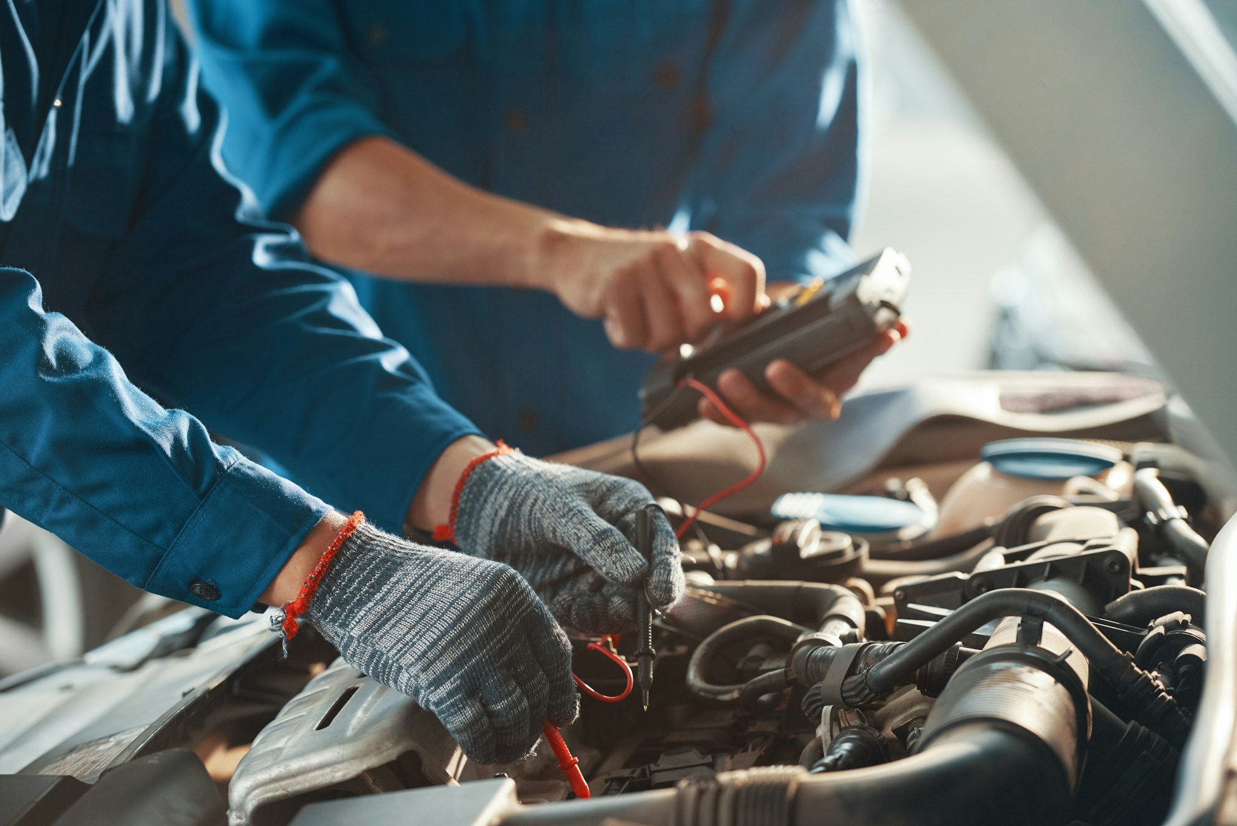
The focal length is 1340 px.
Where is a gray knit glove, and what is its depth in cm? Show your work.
Pixel: (449, 638)
Endpoints: (333, 562), (570, 720)
Span in the image = sqrt((570 - 333)**2 + (720 - 562)**2) = 285 px
True span ~ 15.8 cm
Depth = focal length * true span / span in the image = 1340 * 15.8 / 285 = 74.3 cm
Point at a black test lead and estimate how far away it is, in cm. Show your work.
Pixel: (643, 609)
Endpoints: (643, 507), (646, 710)
Span in the image = sqrt((646 - 643)**2 + (710 - 507)**2) = 203 px
True span ~ 12.1 cm
Depth = focal length * true span / span in the image = 1340 * 12.1 / 203 = 79.9 cm
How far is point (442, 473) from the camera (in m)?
0.967
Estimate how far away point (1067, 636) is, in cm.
65.7
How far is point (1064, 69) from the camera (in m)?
0.671
